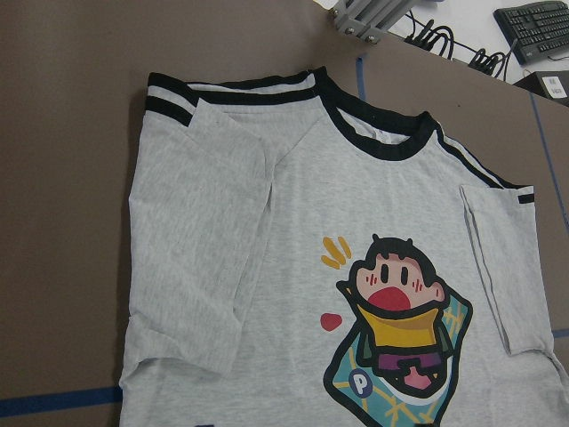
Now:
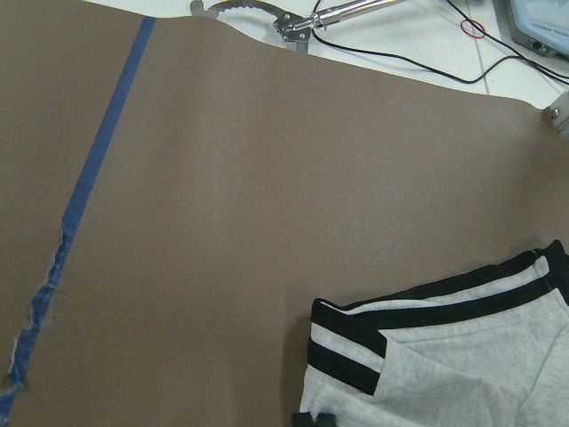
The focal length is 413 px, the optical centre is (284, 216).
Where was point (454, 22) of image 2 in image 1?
out of view
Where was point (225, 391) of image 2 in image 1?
[78, 208]
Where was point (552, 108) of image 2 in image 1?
[334, 10]
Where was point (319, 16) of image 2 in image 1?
out of view
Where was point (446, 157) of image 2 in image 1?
[252, 41]
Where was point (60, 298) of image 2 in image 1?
out of view
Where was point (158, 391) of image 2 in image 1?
[23, 210]
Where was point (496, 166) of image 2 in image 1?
[289, 52]
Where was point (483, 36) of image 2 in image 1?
out of view
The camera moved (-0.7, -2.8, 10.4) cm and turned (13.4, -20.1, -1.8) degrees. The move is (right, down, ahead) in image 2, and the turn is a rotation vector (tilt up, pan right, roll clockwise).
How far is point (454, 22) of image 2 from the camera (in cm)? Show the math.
Match in image 1: out of view, so can't triangulate
Depth by eye: about 62.9 cm
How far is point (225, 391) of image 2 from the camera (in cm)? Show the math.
Match in image 1: (78, 208)
Lens distortion: small
Without the rotation = (78, 208) rotated by (-13.4, 20.1, 1.8) degrees = (235, 299)
Shift in y = 299 - 391 = -92 px
Pixels from centre = 299 - 216 = 83 px
Depth = (focal length * move down - pixels from centre * move ahead) / shift = (413 * (-2.8) - 83 * 10.4) / (-92) = (-1156.4 - 863.2) / (-92) = -2019.6 / (-92) = 22.0 cm
